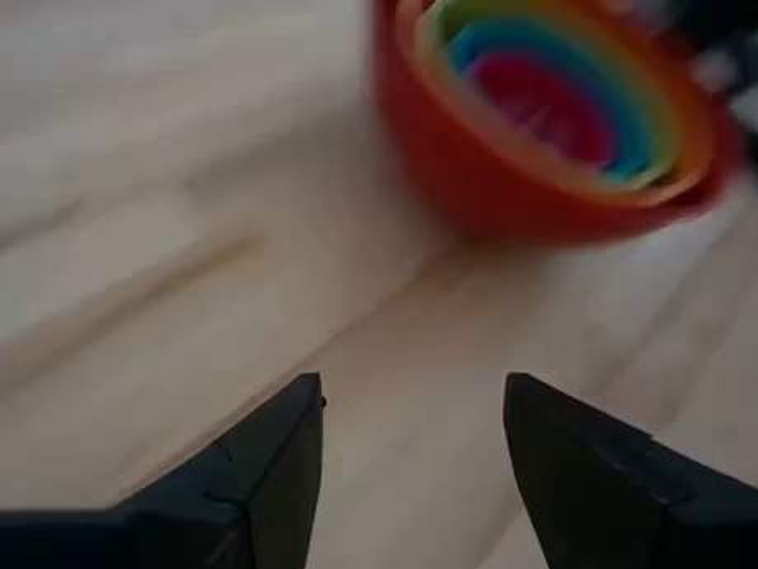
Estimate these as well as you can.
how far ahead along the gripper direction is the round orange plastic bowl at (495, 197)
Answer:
I'd say 201 mm.
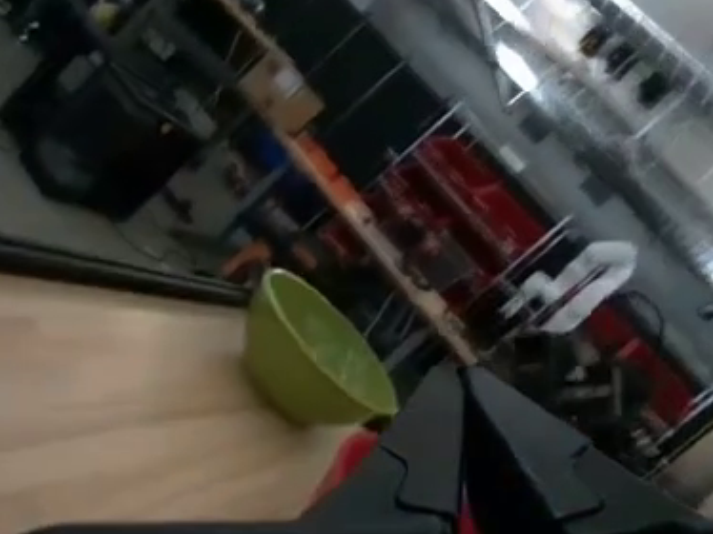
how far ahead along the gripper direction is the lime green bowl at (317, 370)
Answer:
I'd say 392 mm.
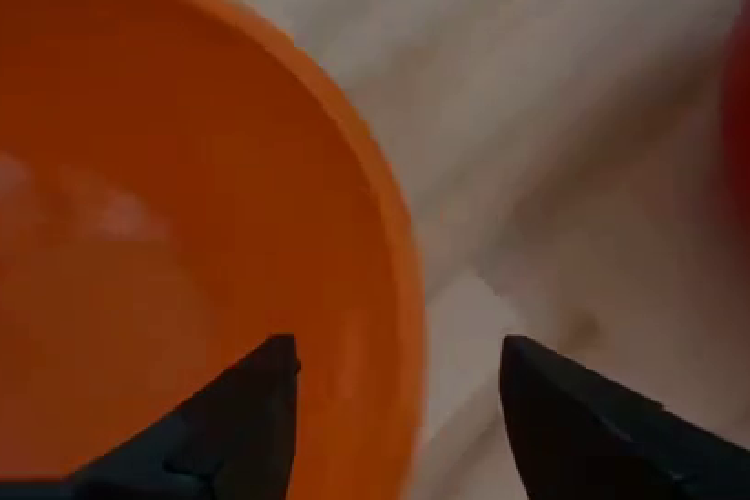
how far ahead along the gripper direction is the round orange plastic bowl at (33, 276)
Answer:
I'd say 88 mm.
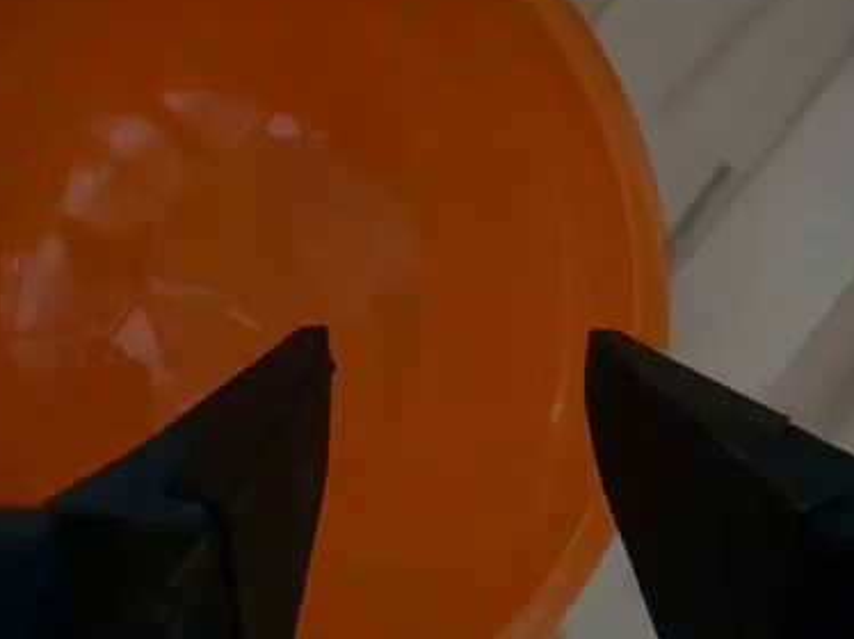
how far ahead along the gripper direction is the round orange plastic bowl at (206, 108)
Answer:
I'd say 133 mm.
